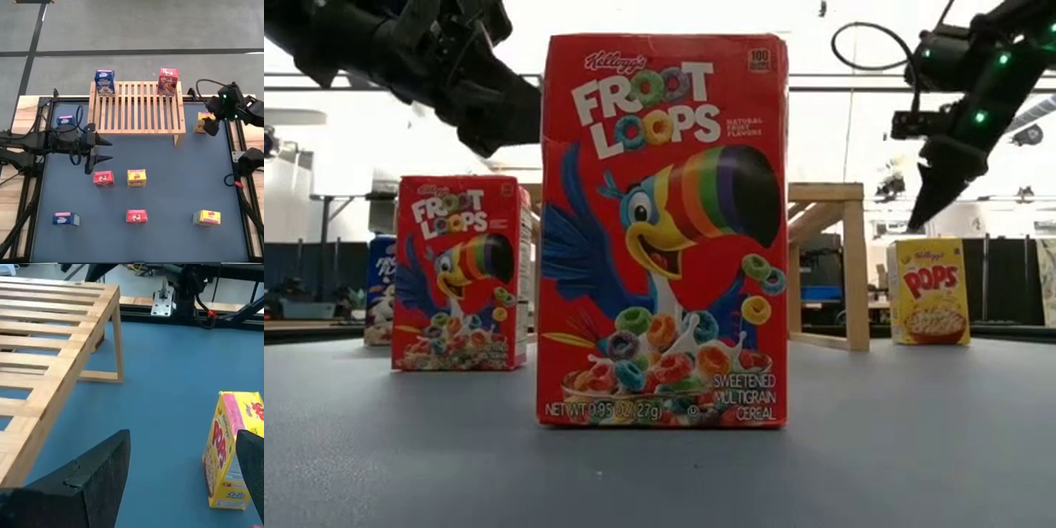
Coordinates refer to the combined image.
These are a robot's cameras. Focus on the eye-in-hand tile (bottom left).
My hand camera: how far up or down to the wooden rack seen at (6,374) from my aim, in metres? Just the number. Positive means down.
-0.012
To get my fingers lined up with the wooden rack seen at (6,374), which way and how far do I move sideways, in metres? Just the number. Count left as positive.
+0.127
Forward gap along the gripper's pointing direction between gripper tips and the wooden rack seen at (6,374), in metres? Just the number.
0.074
